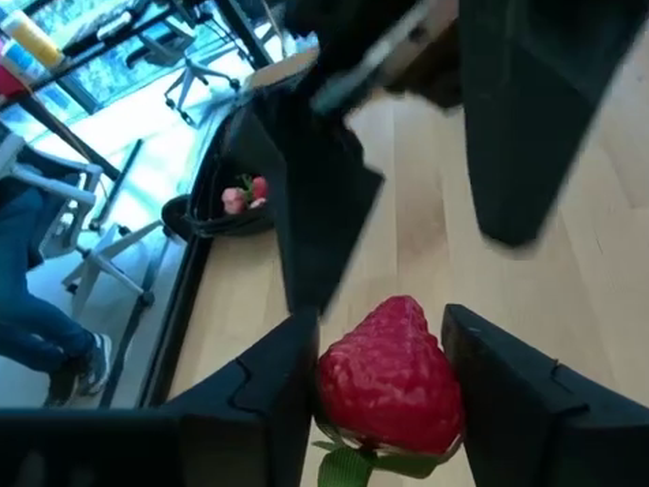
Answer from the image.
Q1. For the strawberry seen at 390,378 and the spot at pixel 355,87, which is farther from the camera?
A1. The spot at pixel 355,87 is further away.

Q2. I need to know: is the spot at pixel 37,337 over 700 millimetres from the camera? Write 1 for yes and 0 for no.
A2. 1

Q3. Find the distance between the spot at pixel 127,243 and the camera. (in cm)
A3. About 211.7 centimetres from the camera.

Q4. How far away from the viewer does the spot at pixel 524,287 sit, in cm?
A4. Around 31.9 centimetres.

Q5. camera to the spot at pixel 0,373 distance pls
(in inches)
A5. Estimated at 86.2 inches.

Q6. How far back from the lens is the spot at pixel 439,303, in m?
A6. Maybe 0.346 metres.

